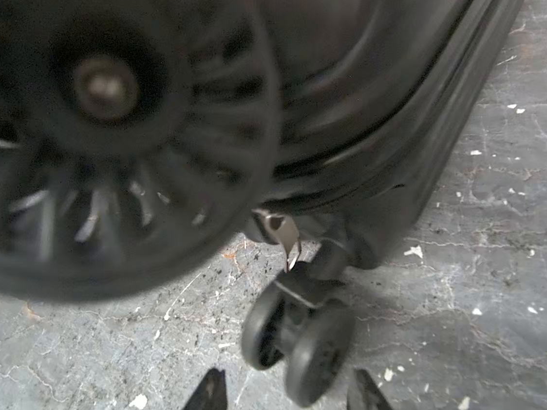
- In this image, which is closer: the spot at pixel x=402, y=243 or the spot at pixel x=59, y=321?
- Should be the spot at pixel x=402, y=243.
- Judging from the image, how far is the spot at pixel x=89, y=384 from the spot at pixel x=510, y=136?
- Around 34.1 cm.
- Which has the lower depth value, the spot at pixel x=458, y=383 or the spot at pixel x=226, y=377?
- Pretty sure it's the spot at pixel x=458, y=383.
